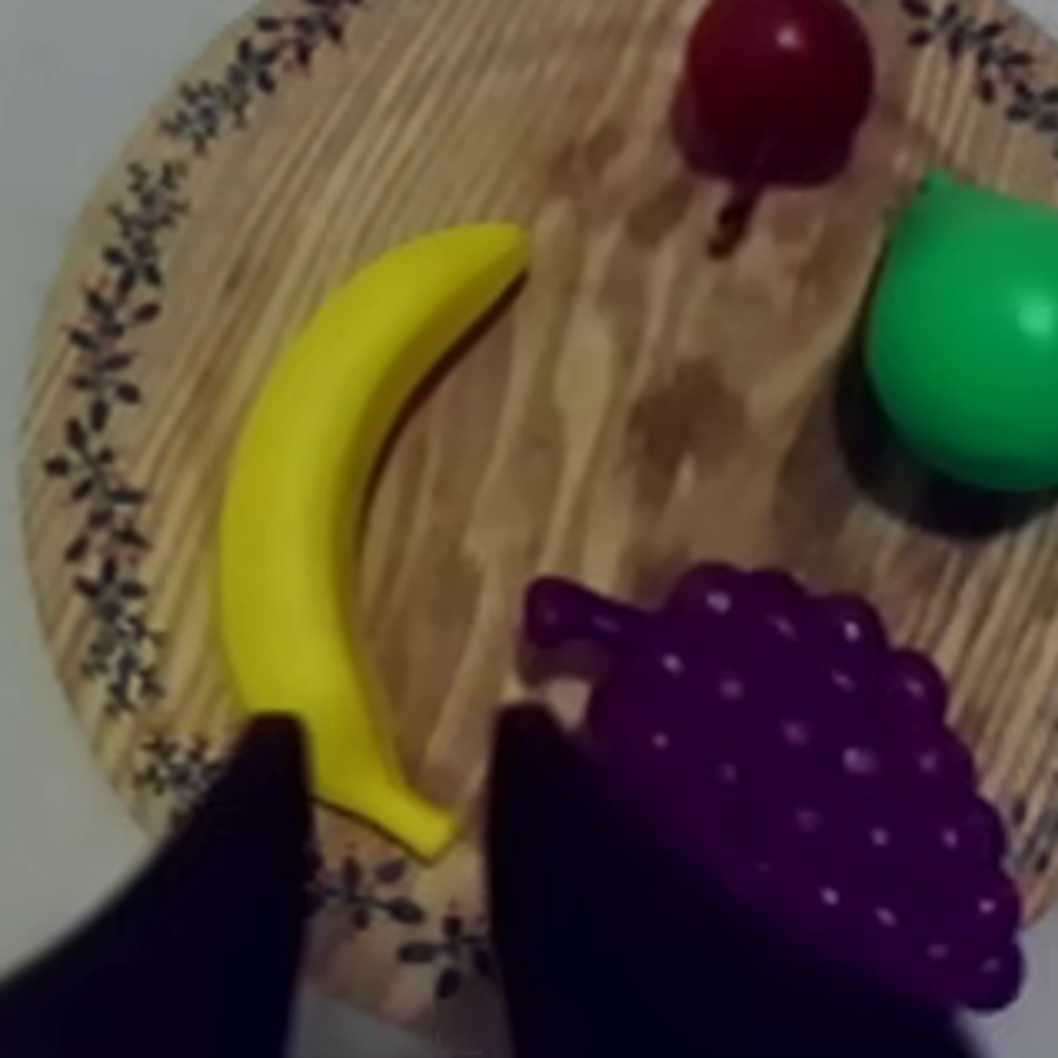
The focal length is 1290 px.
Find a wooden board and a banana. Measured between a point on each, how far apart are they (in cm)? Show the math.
Wooden board: at (640, 437), depth ~ 32.7 cm
Banana: at (390, 321), depth ~ 31.4 cm
Gap in the image plane ~ 7.0 cm
Depth gap = 32.7 - 31.4 = 1.3 cm
Total distance = sqrt(gap in the image plane**2 + depth gap**2) = sqrt(7.0**2 + 1.3**2) = 7.1 cm
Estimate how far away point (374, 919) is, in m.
0.30
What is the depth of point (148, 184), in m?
0.36
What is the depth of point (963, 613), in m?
0.29
